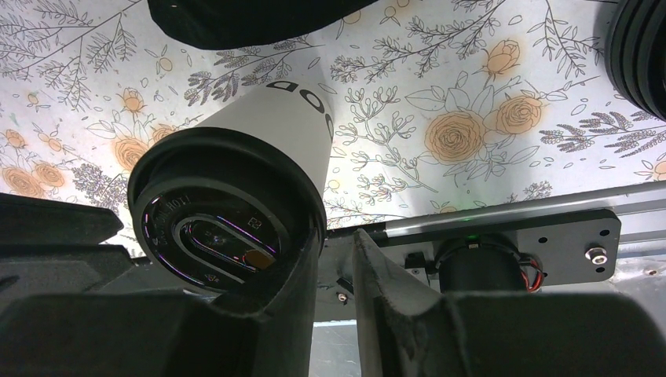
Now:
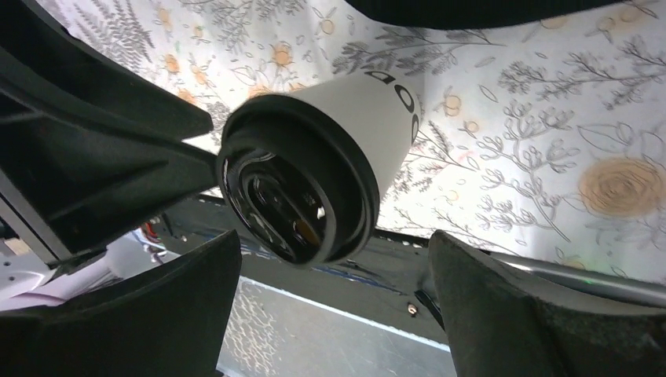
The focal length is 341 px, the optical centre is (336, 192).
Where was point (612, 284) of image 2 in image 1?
[480, 215]
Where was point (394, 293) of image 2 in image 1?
[322, 289]
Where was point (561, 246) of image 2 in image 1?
[433, 198]
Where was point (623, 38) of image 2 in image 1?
[407, 20]
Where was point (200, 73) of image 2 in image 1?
[52, 140]
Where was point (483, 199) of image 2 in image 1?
[359, 179]
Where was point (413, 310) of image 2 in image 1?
[343, 298]
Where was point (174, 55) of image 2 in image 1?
[14, 129]
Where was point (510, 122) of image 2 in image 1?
[354, 108]
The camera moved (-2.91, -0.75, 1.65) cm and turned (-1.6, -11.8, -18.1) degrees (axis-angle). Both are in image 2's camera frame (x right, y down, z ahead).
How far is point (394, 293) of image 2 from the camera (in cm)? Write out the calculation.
Same point in image 1: (322, 289)
Lens distortion: small
With the camera's turn undone = (322, 289) rotated by (1.6, 11.8, 18.1) degrees = (363, 281)
Parallax in x = 363 - 394 = -31 px
Pixels from centre = 363 - 336 = 27 px
Depth = (focal length * move right - pixels from centre * move ahead) / parallax = (341 * (-2.91) - 27 * 1.65) / (-31) = (-992.31 - 44.55) / (-31) = -1036.86 / (-31) = 33.4 cm
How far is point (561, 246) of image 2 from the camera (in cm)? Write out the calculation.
Same point in image 1: (433, 198)
Lens distortion: small
With the camera's turn undone = (433, 198) rotated by (1.6, 11.8, 18.1) degrees = (507, 233)
Parallax in x = 507 - 561 = -54 px
Pixels from centre = 507 - 336 = 171 px
Depth = (focal length * move right - pixels from centre * move ahead) / parallax = (341 * (-2.91) - 171 * 1.65) / (-54) = (-992.31 - 282.15) / (-54) = -1274.46 / (-54) = 23.6 cm
